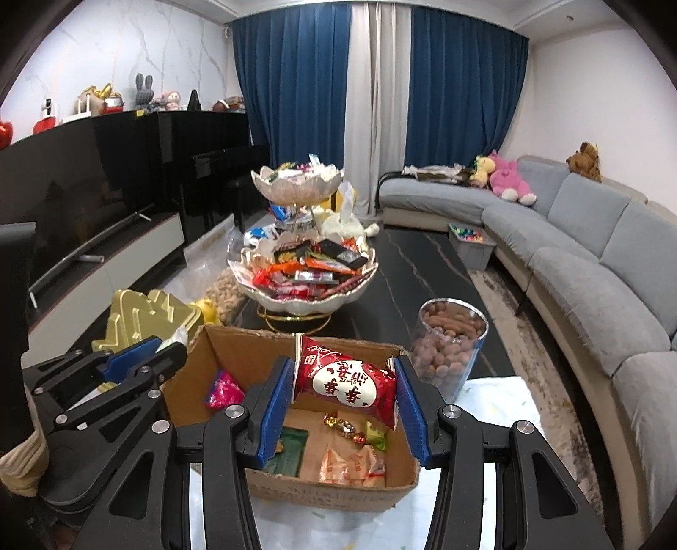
Q: Depth reading at point x=215, y=93?
A: 1.84 metres.
Q: Depth check: which is nearer the camera, point x=295, y=326 or point x=394, y=81?
A: Point x=295, y=326.
Q: Which sits further from the lens, point x=507, y=181 or point x=239, y=307?
A: Point x=507, y=181.
